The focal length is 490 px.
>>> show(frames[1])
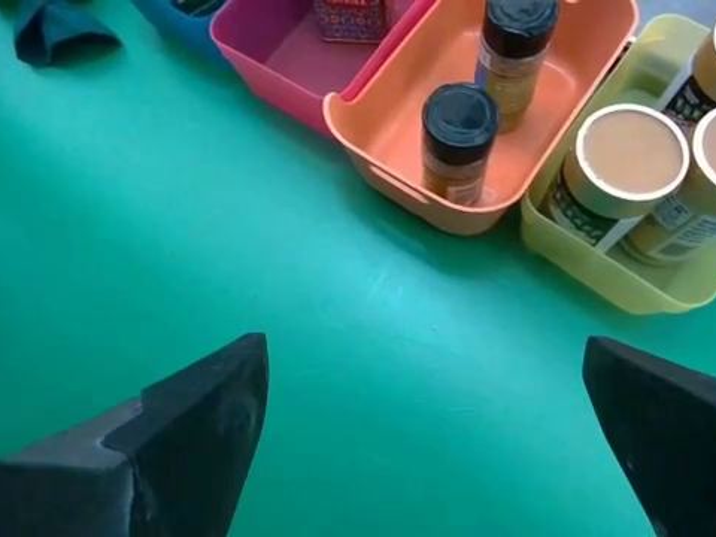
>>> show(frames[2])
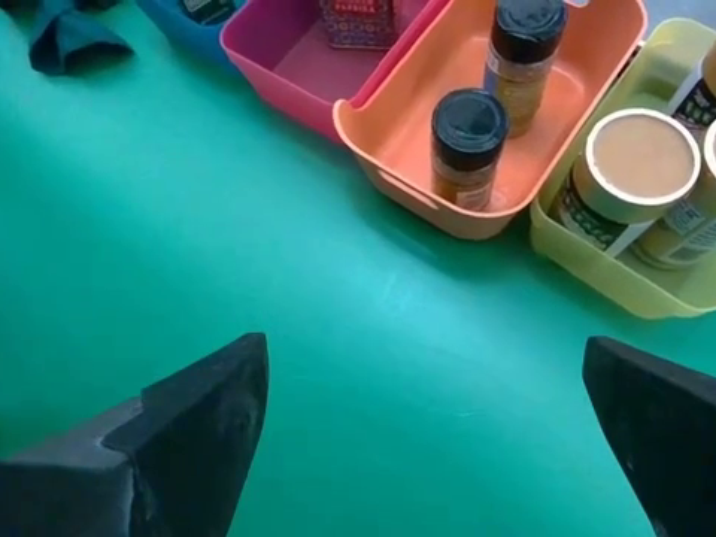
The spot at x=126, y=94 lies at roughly 457 millimetres from the camera.
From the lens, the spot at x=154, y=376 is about 365 millimetres away.
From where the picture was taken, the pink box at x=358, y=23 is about 399 millimetres away.
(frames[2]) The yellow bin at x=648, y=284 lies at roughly 272 millimetres from the camera.
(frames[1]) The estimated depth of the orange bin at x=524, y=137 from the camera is 371 millimetres.
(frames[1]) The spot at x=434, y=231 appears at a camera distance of 364 millimetres.
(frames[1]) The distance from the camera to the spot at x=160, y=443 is 64 millimetres.
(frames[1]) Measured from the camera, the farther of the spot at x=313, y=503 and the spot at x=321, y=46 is the spot at x=321, y=46.
